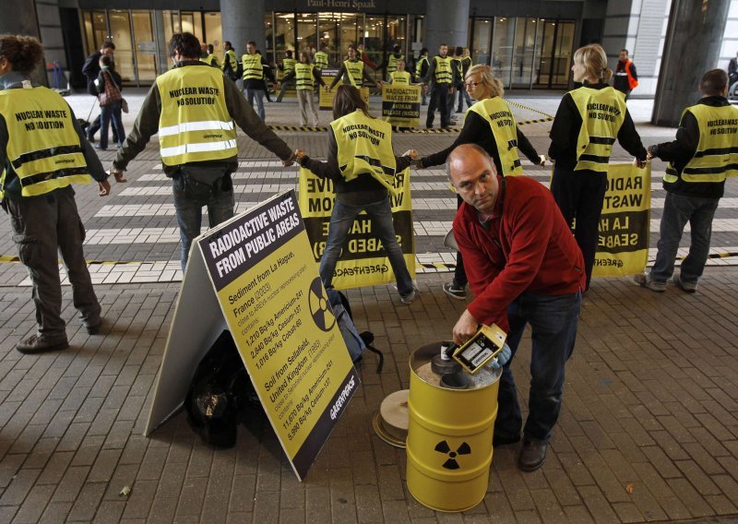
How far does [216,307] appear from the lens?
11.7ft

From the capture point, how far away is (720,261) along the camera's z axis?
7.07 meters

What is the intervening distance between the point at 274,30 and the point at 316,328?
80.6ft

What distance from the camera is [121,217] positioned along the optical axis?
27.7ft

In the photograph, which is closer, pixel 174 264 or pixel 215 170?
pixel 215 170

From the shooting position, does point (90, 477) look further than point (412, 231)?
No

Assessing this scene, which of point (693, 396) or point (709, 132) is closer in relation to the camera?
point (693, 396)

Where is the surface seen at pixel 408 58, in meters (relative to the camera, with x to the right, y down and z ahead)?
(1.72, -8.94, 26.42)

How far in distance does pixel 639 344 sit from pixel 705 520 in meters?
2.03

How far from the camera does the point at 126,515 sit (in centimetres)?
315

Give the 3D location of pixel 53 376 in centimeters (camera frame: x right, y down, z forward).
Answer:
(-232, 84, 441)

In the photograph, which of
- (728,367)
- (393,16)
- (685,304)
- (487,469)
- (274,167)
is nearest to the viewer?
(487,469)

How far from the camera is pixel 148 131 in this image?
16.0 feet

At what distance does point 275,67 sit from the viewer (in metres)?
26.1

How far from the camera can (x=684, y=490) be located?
3387 millimetres

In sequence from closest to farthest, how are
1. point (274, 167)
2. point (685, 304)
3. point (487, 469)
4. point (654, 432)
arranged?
point (487, 469)
point (654, 432)
point (685, 304)
point (274, 167)

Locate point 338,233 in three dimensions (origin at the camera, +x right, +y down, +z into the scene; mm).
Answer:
(-274, -250, 5336)

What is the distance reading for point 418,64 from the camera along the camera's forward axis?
18875 mm

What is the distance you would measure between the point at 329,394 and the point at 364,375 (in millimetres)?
714

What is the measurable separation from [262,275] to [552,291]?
1.57 meters

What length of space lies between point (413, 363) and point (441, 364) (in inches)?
7.0

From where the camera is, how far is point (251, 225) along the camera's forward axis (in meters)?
3.32

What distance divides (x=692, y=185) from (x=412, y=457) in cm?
412
